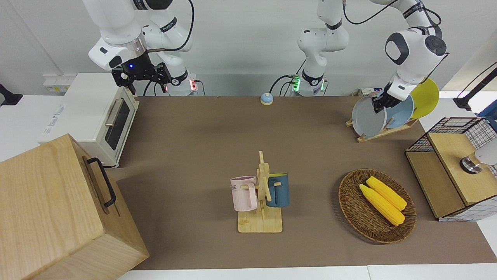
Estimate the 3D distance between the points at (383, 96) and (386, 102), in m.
0.033
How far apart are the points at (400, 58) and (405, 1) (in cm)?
22.0
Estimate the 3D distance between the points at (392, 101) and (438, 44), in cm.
26.4
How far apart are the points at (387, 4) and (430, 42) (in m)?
0.246
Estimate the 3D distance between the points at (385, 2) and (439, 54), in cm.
28.2
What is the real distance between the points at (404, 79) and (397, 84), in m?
0.025
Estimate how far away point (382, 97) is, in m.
0.928
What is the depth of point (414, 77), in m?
0.791
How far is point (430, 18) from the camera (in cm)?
81.2
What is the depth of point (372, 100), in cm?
95.0
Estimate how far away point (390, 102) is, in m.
0.956
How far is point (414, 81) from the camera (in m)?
0.801
